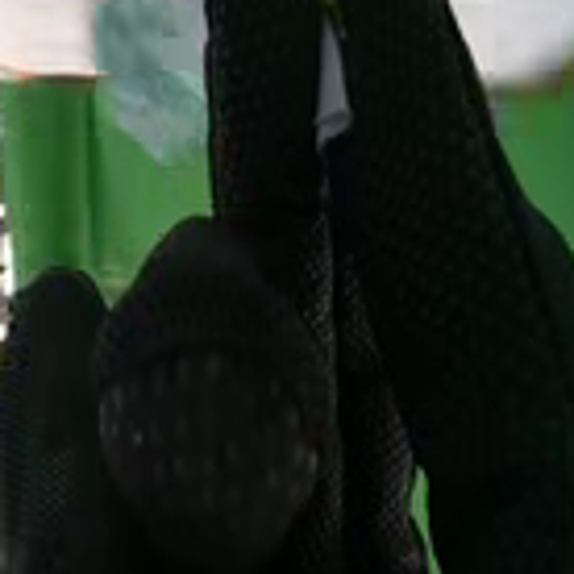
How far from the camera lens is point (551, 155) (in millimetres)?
1196

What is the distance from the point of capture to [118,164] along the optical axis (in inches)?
49.99

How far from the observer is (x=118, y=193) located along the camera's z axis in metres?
1.268

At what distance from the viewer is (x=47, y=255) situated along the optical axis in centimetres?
124.6

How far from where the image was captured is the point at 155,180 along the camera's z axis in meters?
1.248
